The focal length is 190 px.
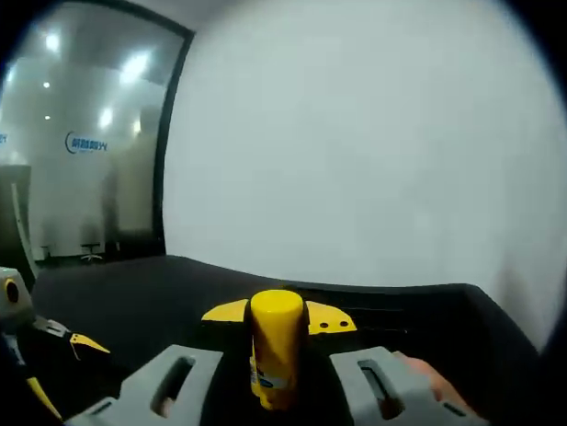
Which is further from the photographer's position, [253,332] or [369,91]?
[369,91]

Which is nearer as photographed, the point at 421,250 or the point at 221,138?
the point at 421,250

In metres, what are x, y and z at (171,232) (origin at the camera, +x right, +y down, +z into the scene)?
(-0.540, 0.093, 0.824)

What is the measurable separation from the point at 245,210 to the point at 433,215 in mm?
521

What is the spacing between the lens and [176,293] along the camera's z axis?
397 mm

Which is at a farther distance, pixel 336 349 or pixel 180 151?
pixel 180 151

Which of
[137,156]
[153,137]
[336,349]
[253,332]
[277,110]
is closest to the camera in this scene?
[336,349]

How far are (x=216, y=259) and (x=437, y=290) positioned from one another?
69.3cm

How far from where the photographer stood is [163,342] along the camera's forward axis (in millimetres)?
200

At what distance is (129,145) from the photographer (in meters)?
0.70

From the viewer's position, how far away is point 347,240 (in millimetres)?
452

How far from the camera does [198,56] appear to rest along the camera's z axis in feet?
2.54

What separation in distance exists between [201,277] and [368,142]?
59.8cm

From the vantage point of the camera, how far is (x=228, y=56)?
0.65m

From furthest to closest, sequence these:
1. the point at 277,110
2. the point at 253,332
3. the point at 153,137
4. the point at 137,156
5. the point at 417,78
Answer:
the point at 153,137
the point at 137,156
the point at 277,110
the point at 417,78
the point at 253,332

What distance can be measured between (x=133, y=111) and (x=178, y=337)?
105.2 cm

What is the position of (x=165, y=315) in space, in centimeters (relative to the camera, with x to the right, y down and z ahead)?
(-22.3, 19.4, 28.3)

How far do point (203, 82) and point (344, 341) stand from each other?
103.1cm

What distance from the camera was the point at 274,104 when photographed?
1.774 ft

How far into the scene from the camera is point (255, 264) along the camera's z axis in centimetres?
58.5

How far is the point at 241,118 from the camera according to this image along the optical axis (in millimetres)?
603

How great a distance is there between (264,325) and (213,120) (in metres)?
0.76

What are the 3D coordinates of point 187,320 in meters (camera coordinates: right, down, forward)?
(-0.173, 0.194, 0.280)
